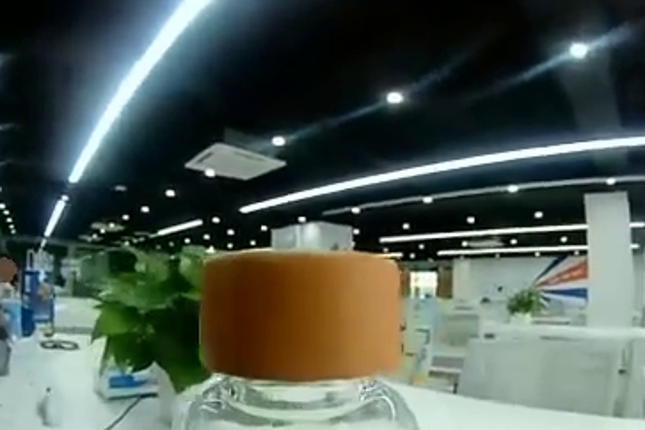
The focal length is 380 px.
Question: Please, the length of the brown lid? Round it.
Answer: 5 cm

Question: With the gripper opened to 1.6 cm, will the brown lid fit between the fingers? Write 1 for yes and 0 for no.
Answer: 0

